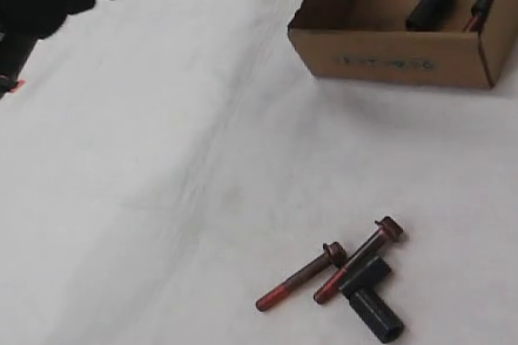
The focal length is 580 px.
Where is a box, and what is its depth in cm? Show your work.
Position in the image: (344, 38)
Edge pixels: (291, 42), (513, 42)
Size in the image = 513 - 291 = 222 px
Real size ~ 16.0 cm
Distance from the camera = focal length * real size / size in the image = 580 * 16.0 / 222 = 41.8 cm
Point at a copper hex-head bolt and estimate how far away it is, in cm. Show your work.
Position in the image: (334, 255)
Edge pixels: (257, 300), (343, 249)
Size in the image = sqrt((343 - 257)**2 + (300 - 249)**2) = 100 px
Real size ~ 7.2 cm
Distance from the camera = focal length * real size / size in the image = 580 * 7.2 / 100 = 41.8 cm
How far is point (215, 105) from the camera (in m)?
0.540
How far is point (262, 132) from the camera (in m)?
0.493
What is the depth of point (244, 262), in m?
0.444
